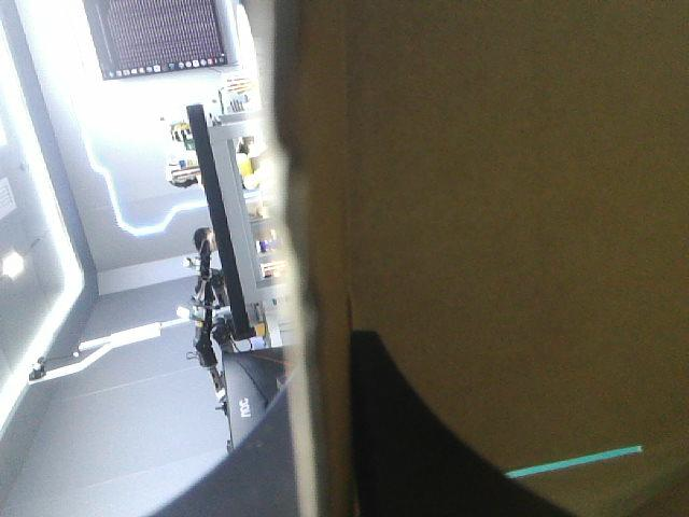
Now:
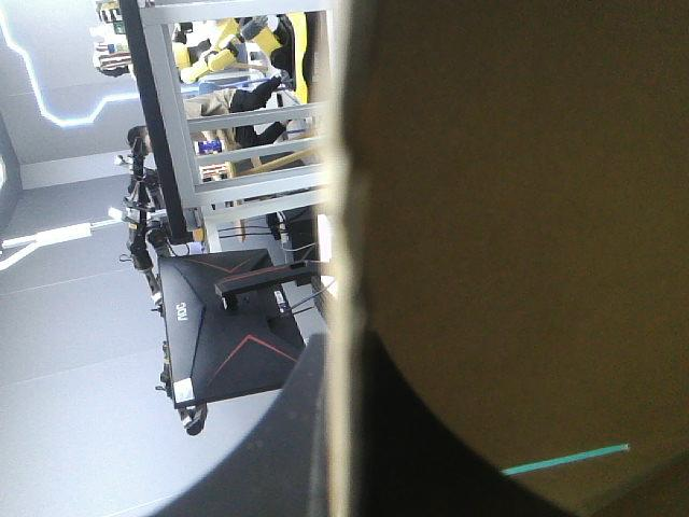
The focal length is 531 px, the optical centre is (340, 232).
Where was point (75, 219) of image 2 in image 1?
[146, 320]
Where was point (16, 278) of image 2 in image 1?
[90, 380]
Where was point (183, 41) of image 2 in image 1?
[246, 152]
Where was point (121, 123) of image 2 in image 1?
[189, 229]
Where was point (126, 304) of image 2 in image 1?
[191, 404]
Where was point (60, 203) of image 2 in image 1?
[133, 306]
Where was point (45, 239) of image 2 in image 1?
[118, 340]
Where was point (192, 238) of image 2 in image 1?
[254, 333]
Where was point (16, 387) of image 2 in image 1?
[85, 492]
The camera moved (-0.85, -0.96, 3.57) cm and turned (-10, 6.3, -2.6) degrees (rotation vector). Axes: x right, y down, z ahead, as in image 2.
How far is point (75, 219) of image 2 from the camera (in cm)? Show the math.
In image 1: (146, 320)
Lens distortion: small
With the camera's turn undone = (146, 320) rotated by (10, -6.3, 2.6) degrees = (78, 218)
Parallax in x = 78 − 75 = 3 px, too small to triangulate
Depth by eye ≈ 385.1 cm
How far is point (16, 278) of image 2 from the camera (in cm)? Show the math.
In image 1: (90, 380)
Lens distortion: small
With the camera's turn undone = (90, 380) rotated by (10, -6.3, 2.6) degrees = (19, 277)
Parallax in x = 19 − 16 = 3 px, too small to triangulate
Depth by eye ≈ 306.9 cm
